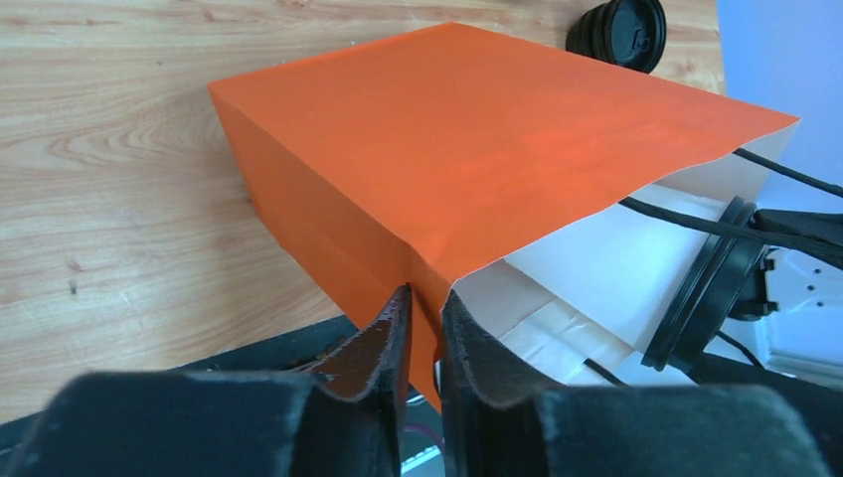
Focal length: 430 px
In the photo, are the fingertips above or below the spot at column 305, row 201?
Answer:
Below.
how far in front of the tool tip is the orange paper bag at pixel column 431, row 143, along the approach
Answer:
6.9 cm.
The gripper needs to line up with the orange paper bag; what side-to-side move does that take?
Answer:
0.2 cm to the right.
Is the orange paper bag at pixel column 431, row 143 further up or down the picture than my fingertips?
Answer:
Up.
